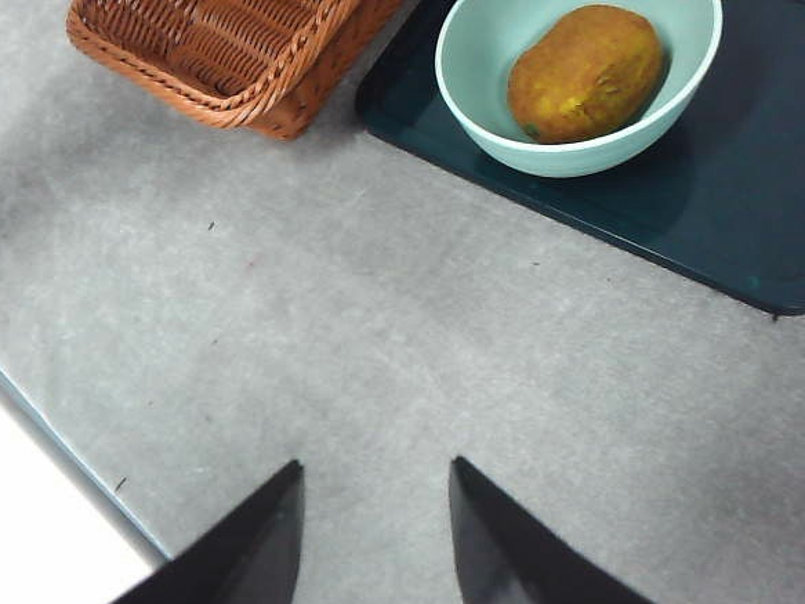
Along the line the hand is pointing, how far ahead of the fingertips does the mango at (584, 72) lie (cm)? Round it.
~20 centimeters

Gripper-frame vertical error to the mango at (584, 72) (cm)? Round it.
8 centimeters up

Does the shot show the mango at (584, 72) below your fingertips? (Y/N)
N

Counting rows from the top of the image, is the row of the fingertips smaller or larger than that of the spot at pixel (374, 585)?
smaller

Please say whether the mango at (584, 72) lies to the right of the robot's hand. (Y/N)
Y

